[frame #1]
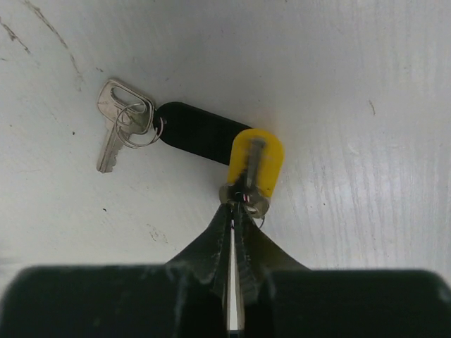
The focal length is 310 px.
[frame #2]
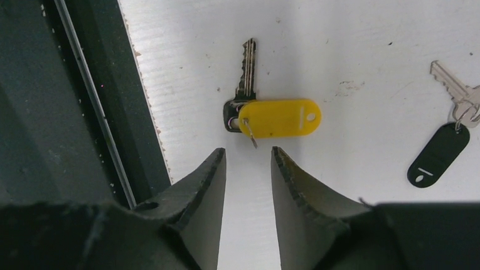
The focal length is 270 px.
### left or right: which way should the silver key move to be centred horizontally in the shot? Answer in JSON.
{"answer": "left"}

